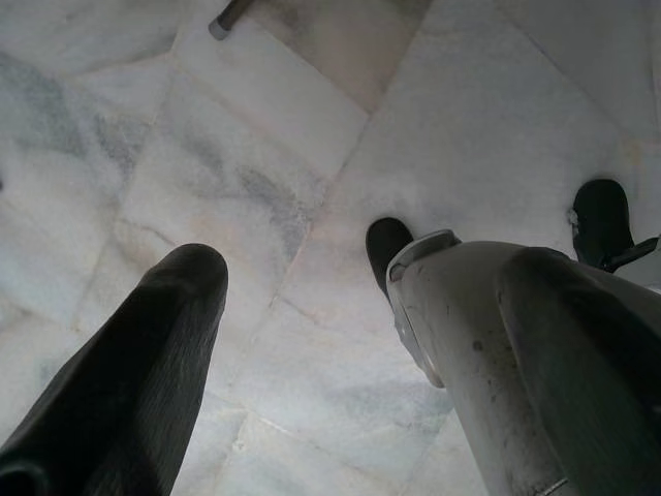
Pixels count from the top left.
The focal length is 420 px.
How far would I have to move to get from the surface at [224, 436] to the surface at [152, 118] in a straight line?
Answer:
Approximately 50cm.
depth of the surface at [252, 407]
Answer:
Approximately 64cm.
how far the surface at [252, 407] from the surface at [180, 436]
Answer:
Approximately 61cm.
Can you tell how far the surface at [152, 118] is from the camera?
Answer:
Approximately 62cm.
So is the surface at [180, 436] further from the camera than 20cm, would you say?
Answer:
No.
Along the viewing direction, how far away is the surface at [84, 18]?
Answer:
Approximately 62cm.
